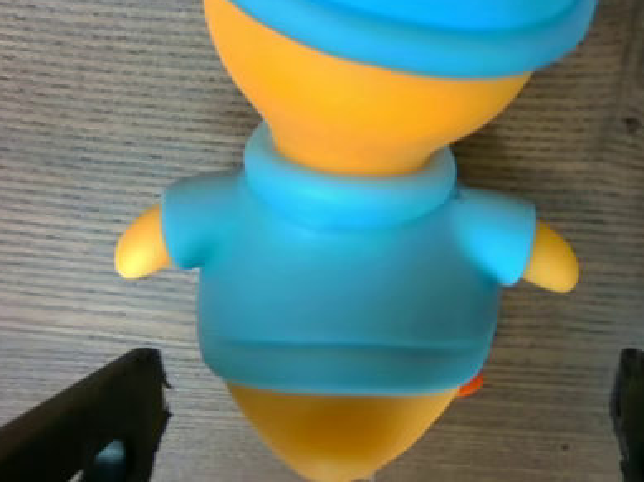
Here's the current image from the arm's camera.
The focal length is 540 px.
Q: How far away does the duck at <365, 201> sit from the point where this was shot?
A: about 3.0 in
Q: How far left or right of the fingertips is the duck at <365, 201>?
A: left by 0.1 in
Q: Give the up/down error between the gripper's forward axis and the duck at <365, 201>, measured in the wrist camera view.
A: up by 1.4 in
